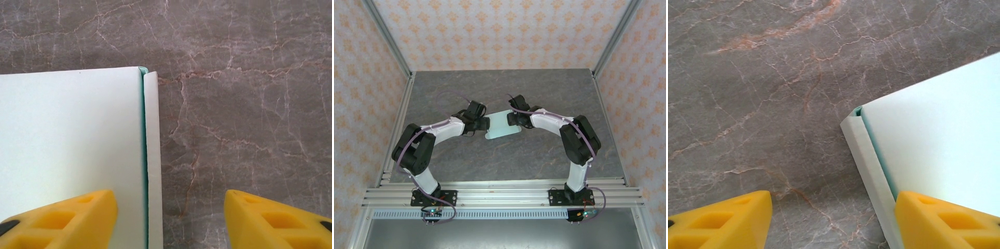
Input: What is the Euclidean distance between the box at 938,129 and the spot at pixel 842,29, in meters?
Output: ~0.095 meters
Input: Find the distance between the spot at pixel 906,70 and the camera. Measure in meters.
Output: ~0.149 meters
Input: What's the camera's distance to the spot at pixel 795,189, in meters?
Output: ~0.130 meters
Input: Tell me the distance from the camera to the box at 938,129. Measure in meters.
Output: ~0.103 meters
